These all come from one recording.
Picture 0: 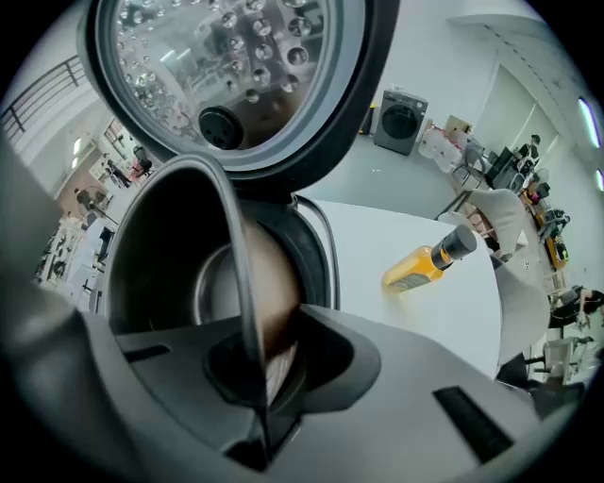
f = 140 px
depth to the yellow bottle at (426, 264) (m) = 0.16
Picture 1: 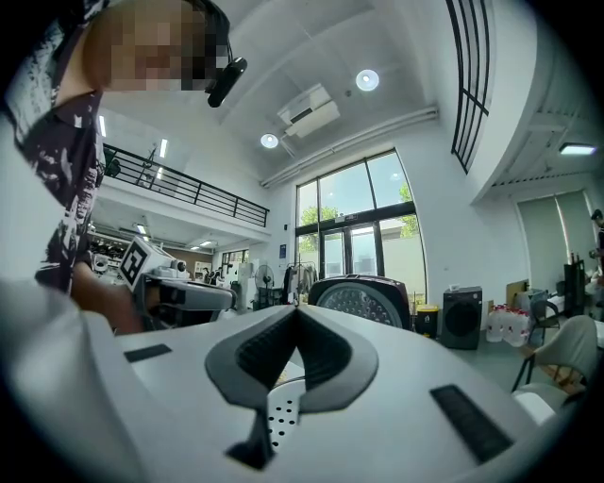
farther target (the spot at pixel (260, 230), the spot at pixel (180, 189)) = spot at pixel (260, 230)
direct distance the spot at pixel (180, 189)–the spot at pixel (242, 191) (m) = 2.10
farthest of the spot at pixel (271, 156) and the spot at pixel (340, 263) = spot at pixel (271, 156)
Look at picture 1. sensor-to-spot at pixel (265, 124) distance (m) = 3.84
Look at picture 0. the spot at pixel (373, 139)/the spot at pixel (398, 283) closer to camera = spot at pixel (398, 283)
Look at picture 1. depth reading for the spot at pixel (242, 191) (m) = 4.84
